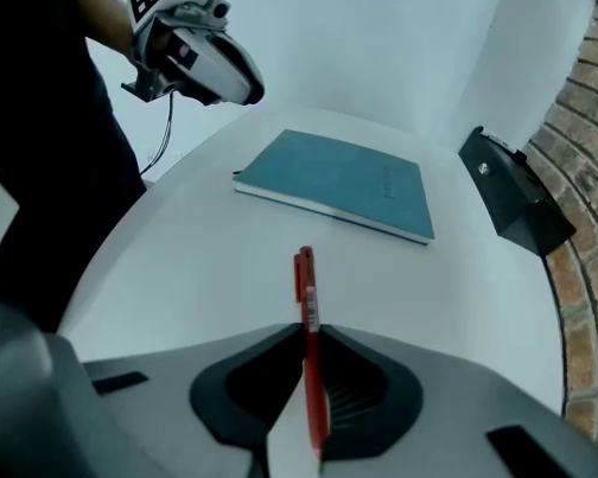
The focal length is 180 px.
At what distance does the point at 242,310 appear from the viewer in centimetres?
12.7

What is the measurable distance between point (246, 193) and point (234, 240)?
6.1 centimetres

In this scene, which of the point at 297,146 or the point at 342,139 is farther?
the point at 342,139

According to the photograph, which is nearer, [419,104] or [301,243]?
[301,243]

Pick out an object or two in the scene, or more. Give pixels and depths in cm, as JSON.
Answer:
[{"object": "blue notebook", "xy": [341, 184], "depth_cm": 18.7}, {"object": "red pen", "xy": [307, 298], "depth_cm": 12.9}]

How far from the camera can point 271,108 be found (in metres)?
0.352

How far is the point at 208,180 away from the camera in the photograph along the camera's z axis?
0.208 m

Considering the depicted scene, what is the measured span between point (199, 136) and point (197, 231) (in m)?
0.508

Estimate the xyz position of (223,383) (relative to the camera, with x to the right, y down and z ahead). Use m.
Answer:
(-0.025, 0.046, 0.046)

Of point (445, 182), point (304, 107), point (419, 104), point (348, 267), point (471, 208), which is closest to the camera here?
point (348, 267)

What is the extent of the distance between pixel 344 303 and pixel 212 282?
106 millimetres

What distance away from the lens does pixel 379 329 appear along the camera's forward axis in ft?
0.384

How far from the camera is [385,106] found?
30.9 cm

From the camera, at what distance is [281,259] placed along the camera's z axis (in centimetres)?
15.0

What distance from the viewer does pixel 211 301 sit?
12.9cm

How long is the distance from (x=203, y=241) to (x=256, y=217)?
56 mm

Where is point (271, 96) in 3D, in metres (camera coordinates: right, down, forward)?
(-0.074, -0.346, 0.369)

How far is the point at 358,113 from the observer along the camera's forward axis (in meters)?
0.342
